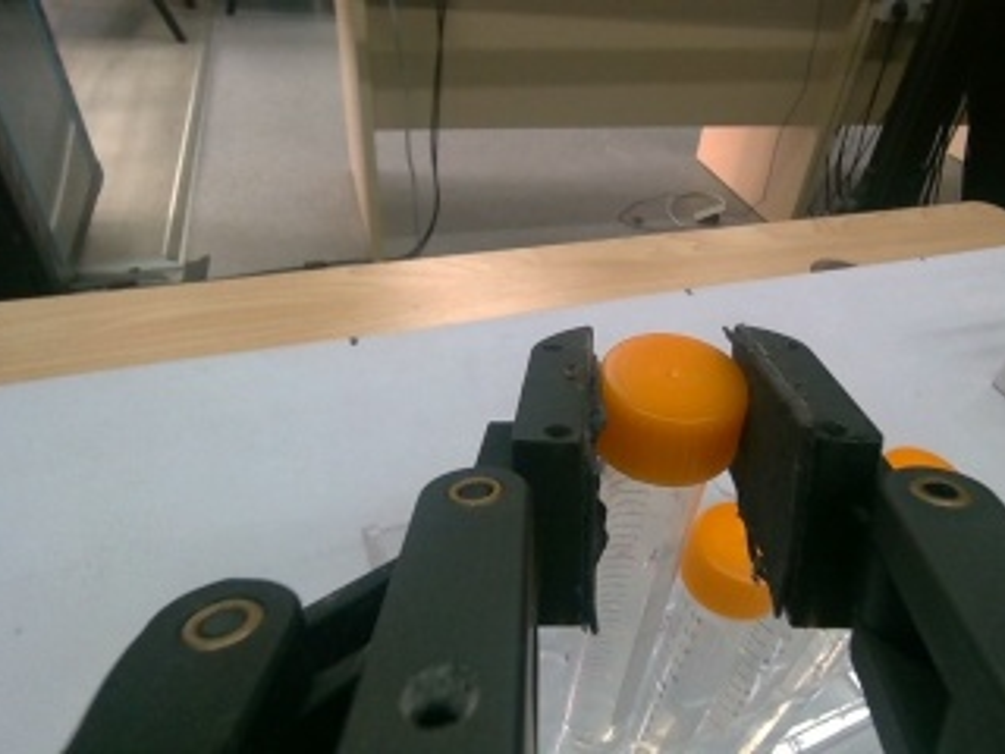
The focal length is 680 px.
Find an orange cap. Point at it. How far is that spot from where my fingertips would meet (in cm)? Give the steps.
Where the fingertips would meet: at (655, 415), depth ≈ 11.2 cm
Orange cap: at (673, 384), depth ≈ 10.4 cm
Forward = object depth − fingertip depth = 10.4 − 11.2 = -0.8 cm
Right of the fingertips ≈ 0.2 cm
Down from the fingertips ≈ -0.5 cm
Total distance = √(forward² + right² + down²) = √((-0.8)² + 0.2² + (-0.5)²) = 1.0 cm
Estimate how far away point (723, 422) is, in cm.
10.0
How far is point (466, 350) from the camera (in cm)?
35.5
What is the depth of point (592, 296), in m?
0.44
